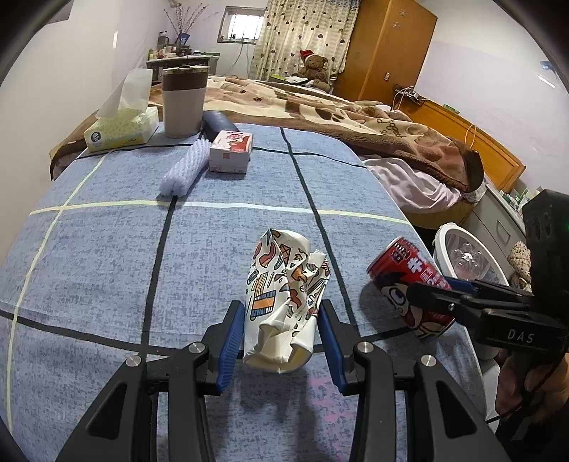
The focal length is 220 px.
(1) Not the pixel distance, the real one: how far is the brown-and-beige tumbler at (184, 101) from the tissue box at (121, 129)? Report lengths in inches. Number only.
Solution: 4.8
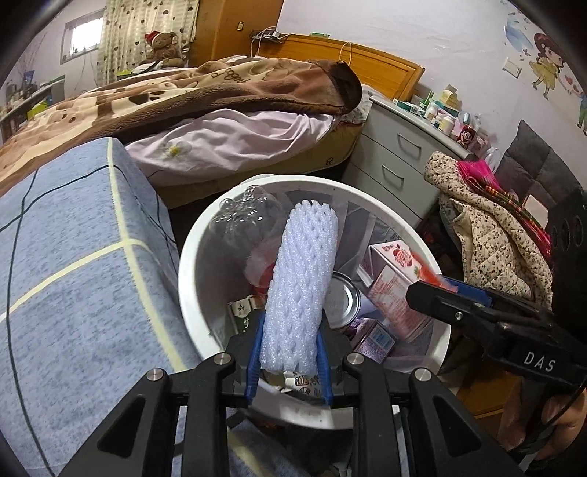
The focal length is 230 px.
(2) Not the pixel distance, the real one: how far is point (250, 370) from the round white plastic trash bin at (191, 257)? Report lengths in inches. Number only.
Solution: 4.0
